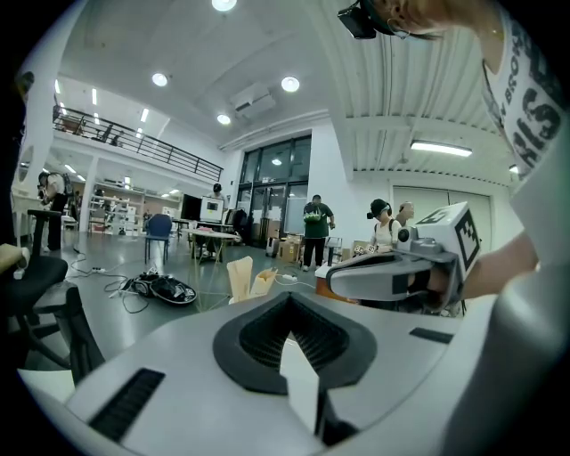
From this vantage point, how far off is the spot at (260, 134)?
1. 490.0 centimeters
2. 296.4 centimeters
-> 1. 490.0 centimeters
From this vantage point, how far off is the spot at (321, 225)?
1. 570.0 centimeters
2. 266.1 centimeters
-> 2. 266.1 centimeters
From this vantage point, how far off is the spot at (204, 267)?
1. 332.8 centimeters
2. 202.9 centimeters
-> 2. 202.9 centimeters
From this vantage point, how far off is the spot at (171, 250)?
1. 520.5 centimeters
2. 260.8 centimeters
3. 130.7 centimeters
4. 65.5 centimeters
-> 2. 260.8 centimeters
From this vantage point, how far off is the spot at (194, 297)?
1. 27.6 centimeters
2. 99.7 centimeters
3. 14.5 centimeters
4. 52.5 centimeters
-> 2. 99.7 centimeters
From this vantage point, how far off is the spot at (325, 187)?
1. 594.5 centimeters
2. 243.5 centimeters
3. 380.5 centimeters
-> 3. 380.5 centimeters
